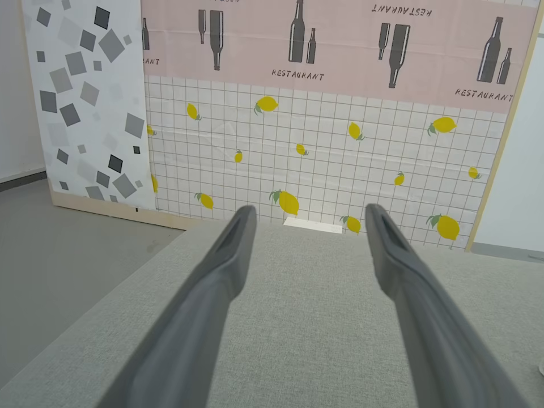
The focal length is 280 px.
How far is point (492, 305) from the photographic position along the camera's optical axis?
0.338 metres

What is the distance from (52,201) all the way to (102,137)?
540mm

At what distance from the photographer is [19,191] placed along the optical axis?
1611mm

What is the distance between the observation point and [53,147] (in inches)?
50.33

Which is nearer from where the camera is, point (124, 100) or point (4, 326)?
point (4, 326)

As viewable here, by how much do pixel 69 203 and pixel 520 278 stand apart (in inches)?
66.46

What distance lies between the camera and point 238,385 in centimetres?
26.2

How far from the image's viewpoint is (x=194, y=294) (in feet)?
0.243

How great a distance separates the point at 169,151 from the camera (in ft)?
3.666

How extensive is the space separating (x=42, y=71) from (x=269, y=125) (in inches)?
37.58

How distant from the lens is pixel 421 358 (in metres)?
0.061

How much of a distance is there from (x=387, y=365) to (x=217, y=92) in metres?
0.954

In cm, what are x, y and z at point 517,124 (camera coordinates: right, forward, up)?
(91.7, 91.7, 29.9)

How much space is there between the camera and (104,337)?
32.1cm

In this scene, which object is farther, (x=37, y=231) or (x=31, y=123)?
(x=31, y=123)

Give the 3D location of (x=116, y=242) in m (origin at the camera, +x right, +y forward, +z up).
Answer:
(-0.629, 1.178, -0.155)

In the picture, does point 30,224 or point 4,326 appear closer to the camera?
point 4,326

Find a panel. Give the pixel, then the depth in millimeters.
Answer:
(334,51), 833 millimeters
